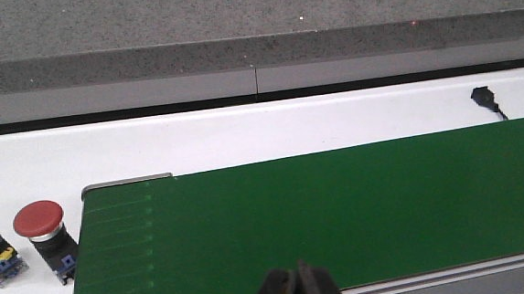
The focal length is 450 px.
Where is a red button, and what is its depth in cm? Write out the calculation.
Position in the image: (39, 217)
Edge pixels: (15, 219), (61, 219)
Apparent size = 61 − 15 = 46 px
Real size ≈ 3.8 cm
Distance = focal length × real size / apparent size = 450 × 3.8 / 46 = 37.2 cm
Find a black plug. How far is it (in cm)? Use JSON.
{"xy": [482, 96], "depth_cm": 58.1}
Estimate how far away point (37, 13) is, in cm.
56.5
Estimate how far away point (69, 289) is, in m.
0.413
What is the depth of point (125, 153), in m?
0.530
